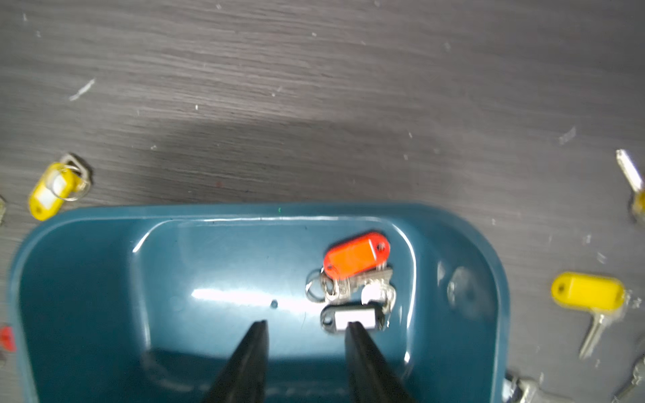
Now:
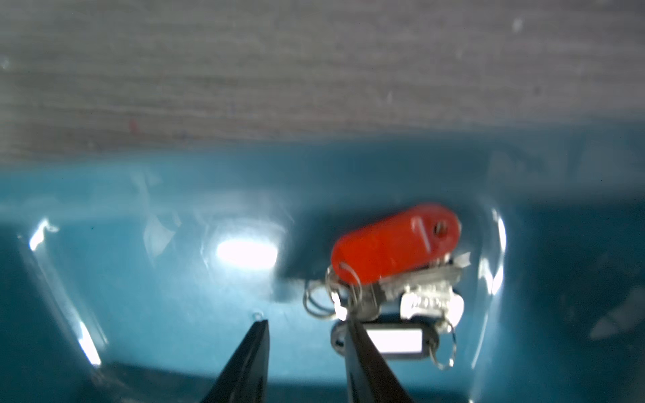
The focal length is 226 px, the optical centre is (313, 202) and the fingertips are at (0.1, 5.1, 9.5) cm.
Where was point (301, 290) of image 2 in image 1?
[303, 285]
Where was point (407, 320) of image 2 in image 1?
[366, 304]
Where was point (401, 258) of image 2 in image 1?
[361, 264]
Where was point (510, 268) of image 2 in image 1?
[417, 269]
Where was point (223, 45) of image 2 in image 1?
[276, 151]
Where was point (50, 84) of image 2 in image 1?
[175, 159]
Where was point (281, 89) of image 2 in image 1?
[301, 173]
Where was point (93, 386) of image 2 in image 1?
[140, 368]
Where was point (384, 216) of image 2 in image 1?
[351, 239]
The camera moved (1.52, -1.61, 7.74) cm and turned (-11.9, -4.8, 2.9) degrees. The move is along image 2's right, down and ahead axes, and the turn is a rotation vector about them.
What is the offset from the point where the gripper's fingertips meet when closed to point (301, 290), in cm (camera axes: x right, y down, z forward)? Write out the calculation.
Same point in image 1: (303, 285)
Lens distortion: small, but non-square pixels can throw off triangulation
Estimated depth ~ 10.5 cm
Right of the camera ~ -0.5 cm
Down from the camera ~ 3.8 cm
From the fingertips = (right, down, depth) - fingertips = (-0.5, 3.8, 10.5) - (0.1, 5.1, 9.5) = (-0.6, -1.3, 1.0) cm
Between the fingers? maybe
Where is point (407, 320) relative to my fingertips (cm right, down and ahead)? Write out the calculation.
Same point in image 1: (366, 304)
Lens distortion: small
With the camera's turn undone = (366, 304) rotated by (11.9, 4.8, -2.9) degrees = (386, 250)
Disparity in y = 250 - 320 = -70 px
Pixels from centre = 250 - 202 = 48 px
Depth = (focal length * move down - pixels from centre * move ahead) / disparity = (226 * (-1.61) - 48 * 7.74) / (-70) = (-363.86 - 371.52) / (-70) = -735.38 / (-70) = 10.5 cm
Right of the camera ~ 4.4 cm
Down from the camera ~ 5.1 cm
From the fingertips = (right, down, depth) - fingertips = (4.4, 5.1, 10.5) - (0.1, 5.1, 9.5) = (4.3, 0.0, 1.0) cm
Between the fingers? maybe
